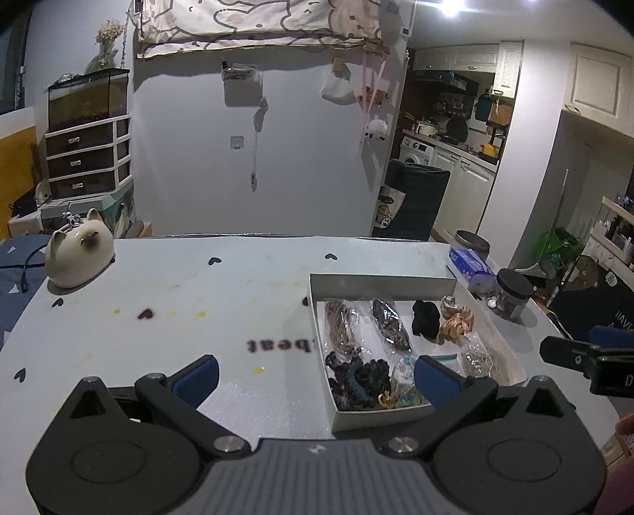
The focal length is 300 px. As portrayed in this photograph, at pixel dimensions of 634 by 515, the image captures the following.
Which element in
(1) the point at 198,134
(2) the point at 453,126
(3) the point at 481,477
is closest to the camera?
(3) the point at 481,477

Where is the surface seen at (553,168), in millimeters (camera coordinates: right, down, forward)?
(1477, -753, 1272)

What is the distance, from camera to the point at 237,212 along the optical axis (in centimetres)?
127.7

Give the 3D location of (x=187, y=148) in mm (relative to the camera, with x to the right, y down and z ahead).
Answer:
(-538, -591, 1051)

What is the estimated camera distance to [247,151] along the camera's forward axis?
112.1cm

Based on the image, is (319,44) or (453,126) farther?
(453,126)

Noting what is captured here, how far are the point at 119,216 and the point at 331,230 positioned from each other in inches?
38.34

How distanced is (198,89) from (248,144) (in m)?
0.327

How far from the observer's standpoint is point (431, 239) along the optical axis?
268.9 centimetres

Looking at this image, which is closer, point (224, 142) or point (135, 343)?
point (135, 343)

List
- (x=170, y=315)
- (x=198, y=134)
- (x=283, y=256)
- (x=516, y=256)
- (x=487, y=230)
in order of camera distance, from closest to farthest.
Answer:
(x=170, y=315) < (x=283, y=256) < (x=198, y=134) < (x=516, y=256) < (x=487, y=230)

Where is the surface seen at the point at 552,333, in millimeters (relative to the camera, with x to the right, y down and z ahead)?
(569, 106, 537)

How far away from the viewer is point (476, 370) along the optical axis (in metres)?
0.407

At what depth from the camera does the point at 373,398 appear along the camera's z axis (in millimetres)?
341

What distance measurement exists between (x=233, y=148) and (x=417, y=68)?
9.236 feet

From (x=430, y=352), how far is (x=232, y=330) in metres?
0.326

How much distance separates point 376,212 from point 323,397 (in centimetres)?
124.5

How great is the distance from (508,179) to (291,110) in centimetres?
154.2

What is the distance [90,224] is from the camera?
18.59 inches

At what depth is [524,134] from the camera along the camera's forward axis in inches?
54.64

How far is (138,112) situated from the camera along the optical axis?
88.9cm

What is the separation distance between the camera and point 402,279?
0.551 m
